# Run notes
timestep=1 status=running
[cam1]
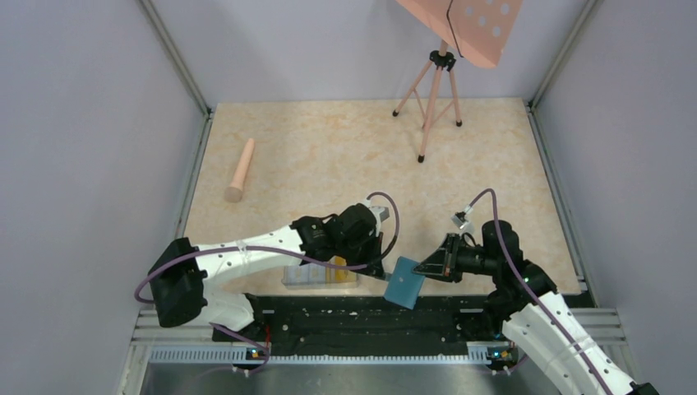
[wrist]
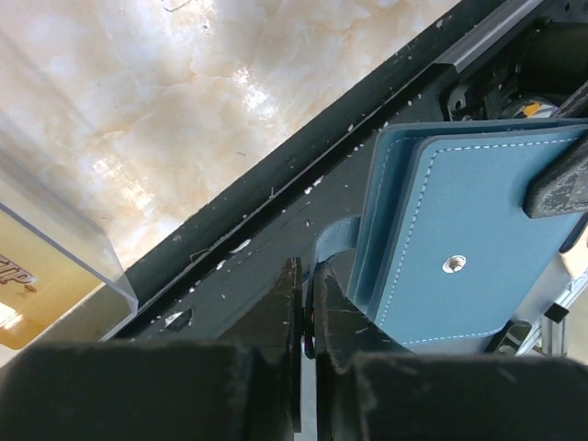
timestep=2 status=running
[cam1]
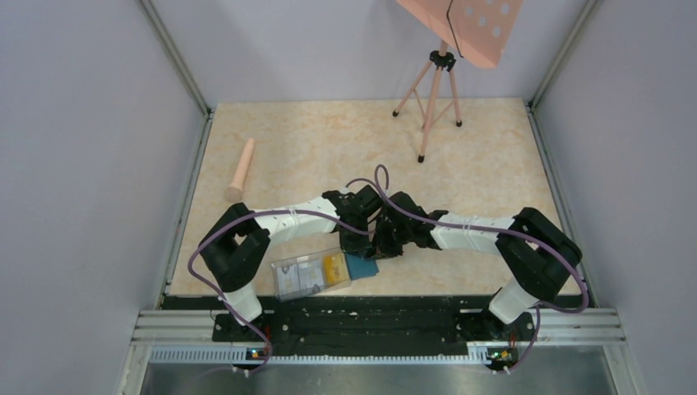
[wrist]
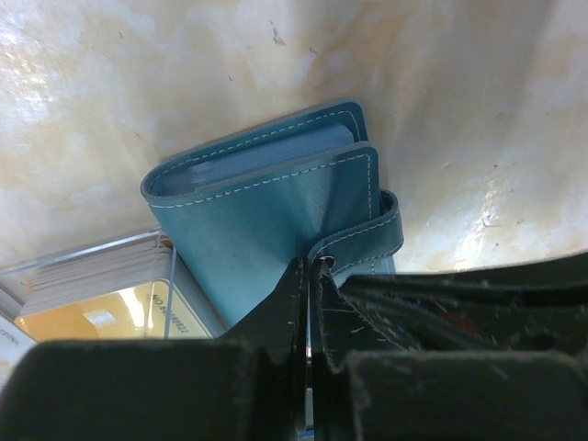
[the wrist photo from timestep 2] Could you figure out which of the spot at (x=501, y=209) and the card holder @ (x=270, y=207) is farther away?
The spot at (x=501, y=209)
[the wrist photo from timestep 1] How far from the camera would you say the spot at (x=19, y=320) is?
Roughly 18.0 centimeters
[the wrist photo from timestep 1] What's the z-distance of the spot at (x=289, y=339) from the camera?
Roughly 7.7 centimeters
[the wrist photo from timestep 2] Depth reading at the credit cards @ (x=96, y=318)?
Roughly 14.3 centimeters
